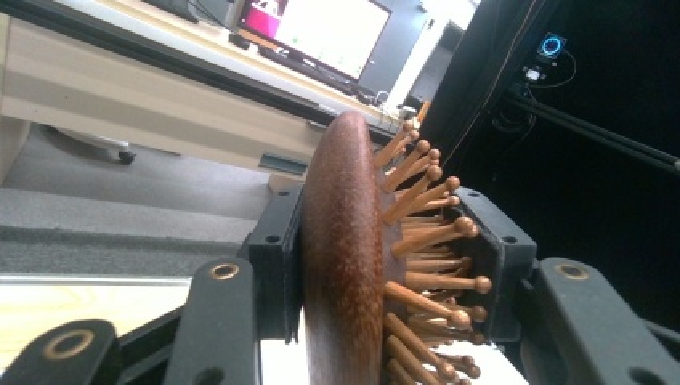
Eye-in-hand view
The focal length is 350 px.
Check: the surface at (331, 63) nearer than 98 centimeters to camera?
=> No
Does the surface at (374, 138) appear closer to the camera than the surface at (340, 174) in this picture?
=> No
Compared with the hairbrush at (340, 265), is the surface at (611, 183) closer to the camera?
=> No
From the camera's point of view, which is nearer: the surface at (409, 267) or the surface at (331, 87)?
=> surface at (409, 267)
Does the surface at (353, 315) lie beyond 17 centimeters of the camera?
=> No
